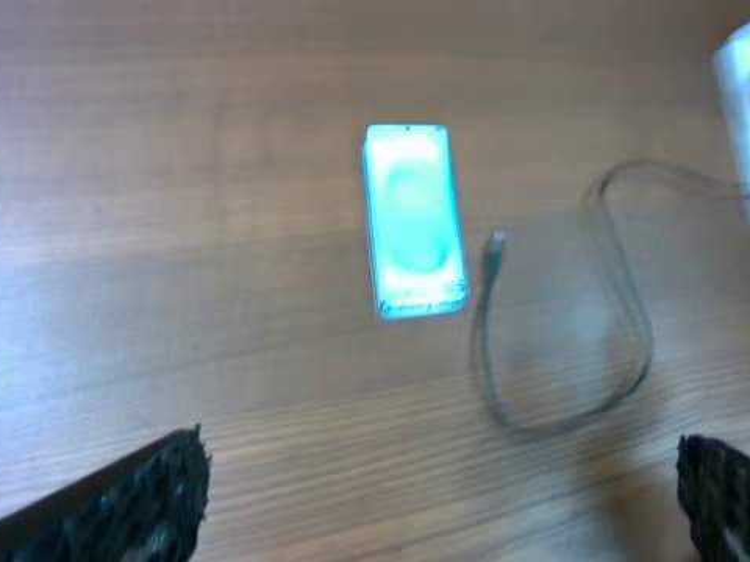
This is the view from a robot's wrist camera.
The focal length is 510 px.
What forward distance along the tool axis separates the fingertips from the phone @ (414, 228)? 31.1 cm ahead.
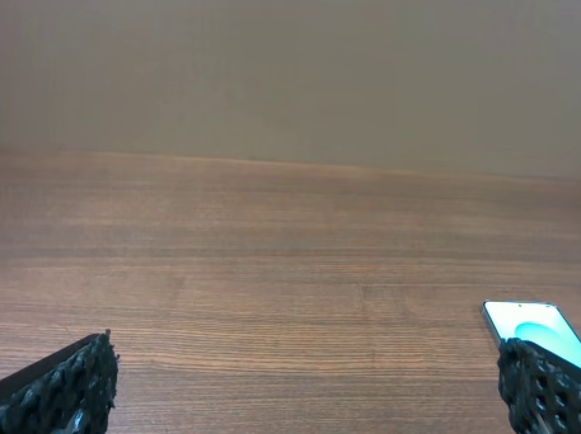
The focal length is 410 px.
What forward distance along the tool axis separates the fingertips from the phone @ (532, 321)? 20.7 cm ahead.
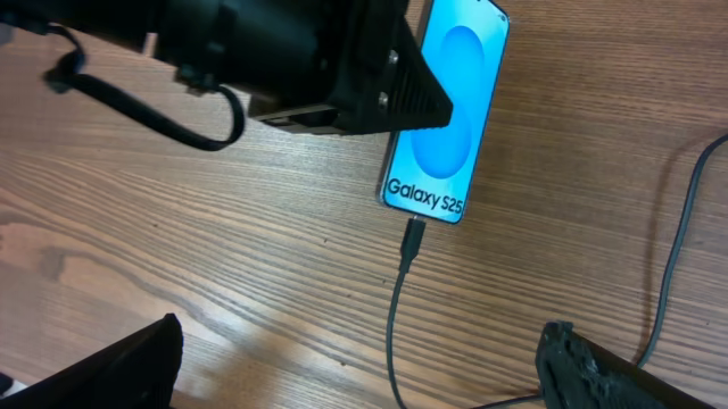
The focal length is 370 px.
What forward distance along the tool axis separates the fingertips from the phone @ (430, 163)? 14.8 cm ahead.
